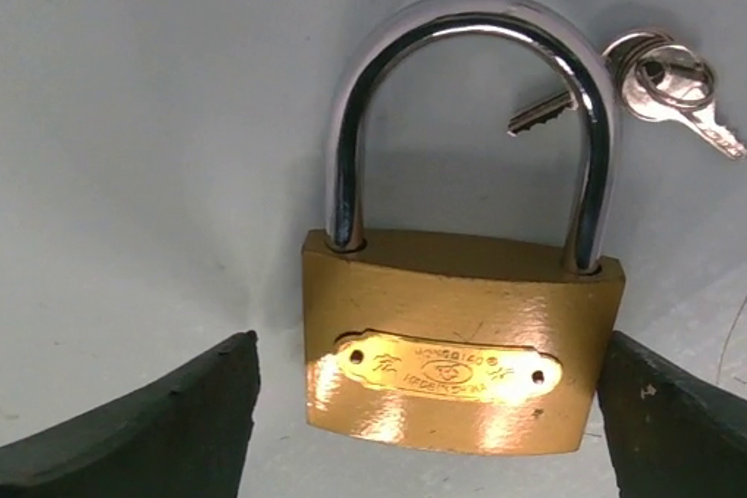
[request] If the end effector travels 10 millimetres straight along where it's pointed, does it stop short of the key at (x=622, y=50)? True or false?
[reply] True.
[request] How far are the gripper fingertips from the brass padlock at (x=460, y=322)? In millimeters, please. Reply in plain English.
[reply] Something like 23 millimetres.
[request] Forward gap along the approach axis between gripper tips and the shackle? In millimeters, please. Reply in plain English.
[reply] Looks like 19 millimetres.
[request] What is the lateral distance, with direction, from the gripper tips to the key at (x=622, y=50)? In millimeters, please. Reply in plain English.
[reply] Maybe 36 millimetres to the right.
[request] How much do the fingers need to go left or right to get in line with the shackle? In millimeters, please. Reply in plain English.
[reply] Estimate: 6 millimetres to the right.
